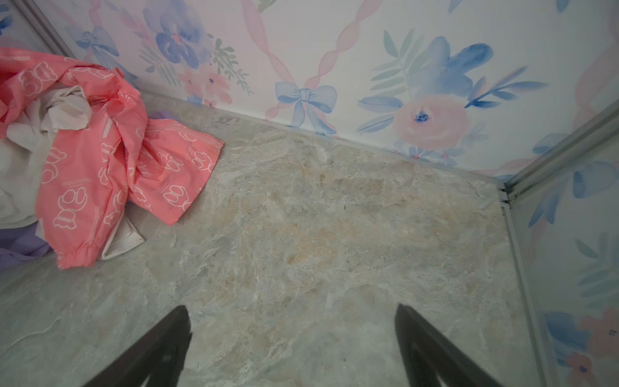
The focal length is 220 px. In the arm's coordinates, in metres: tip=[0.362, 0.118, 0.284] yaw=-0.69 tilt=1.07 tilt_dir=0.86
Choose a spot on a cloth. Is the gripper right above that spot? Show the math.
Cloth: pixel (110, 165)
Going straight down, the gripper lands at: (285, 342)
Gap right in the picture ≈ -0.303 m
Gap up in the picture ≈ 0.238 m
Picture right, in the arm's axes = (cos(yaw), sin(yaw)) = (cos(-0.69), sin(-0.69)) = (0.771, -0.637)
Picture up, in the arm's axes = (-sin(yaw), cos(yaw)) = (0.637, 0.771)
Move = gap right × picture right + gap up × picture up = -0.303 × (0.771, -0.637) + 0.238 × (0.637, 0.771) = (-0.082, 0.377) m
Goal = tip + move = (0.362, 0.118) + (-0.082, 0.377) = (0.280, 0.495) m
Length of the move = √((-0.082)² + 0.377²) = 0.386 m
Lined up (within 0.02 m)? 0.386 ≥ 0.02, so no
